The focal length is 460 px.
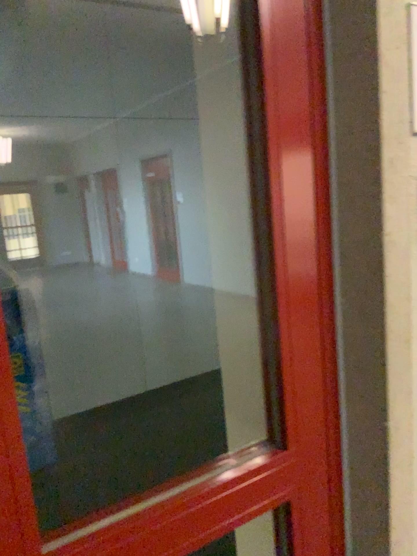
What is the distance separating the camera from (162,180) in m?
3.56

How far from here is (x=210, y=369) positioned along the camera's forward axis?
155 inches

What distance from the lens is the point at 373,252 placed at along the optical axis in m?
0.76

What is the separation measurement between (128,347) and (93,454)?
87 centimetres

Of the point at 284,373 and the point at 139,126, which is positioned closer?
the point at 284,373

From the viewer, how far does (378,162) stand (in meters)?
0.74

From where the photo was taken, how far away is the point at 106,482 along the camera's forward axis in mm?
2580

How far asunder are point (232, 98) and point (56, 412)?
2.66 metres

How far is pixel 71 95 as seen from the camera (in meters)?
3.15

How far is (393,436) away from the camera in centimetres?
83

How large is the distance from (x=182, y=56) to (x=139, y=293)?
1.85 metres

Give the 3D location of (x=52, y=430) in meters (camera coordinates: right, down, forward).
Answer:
(-0.97, 0.99, 2.90)

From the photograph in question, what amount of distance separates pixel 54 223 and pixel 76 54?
3.79 ft

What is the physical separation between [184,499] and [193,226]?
314 cm

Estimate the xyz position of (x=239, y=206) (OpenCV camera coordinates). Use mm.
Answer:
(88, -183, 1298)

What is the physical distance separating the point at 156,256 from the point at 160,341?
676mm

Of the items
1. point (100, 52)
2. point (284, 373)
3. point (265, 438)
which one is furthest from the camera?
point (100, 52)

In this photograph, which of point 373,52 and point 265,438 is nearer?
point 373,52

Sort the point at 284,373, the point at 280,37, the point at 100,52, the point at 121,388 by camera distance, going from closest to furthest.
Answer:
the point at 280,37, the point at 284,373, the point at 100,52, the point at 121,388

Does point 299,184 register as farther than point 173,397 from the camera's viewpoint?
No

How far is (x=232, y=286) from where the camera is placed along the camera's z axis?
136cm

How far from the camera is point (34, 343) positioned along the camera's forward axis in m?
2.72

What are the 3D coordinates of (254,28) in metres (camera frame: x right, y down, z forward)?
(0.07, -0.38, 0.72)
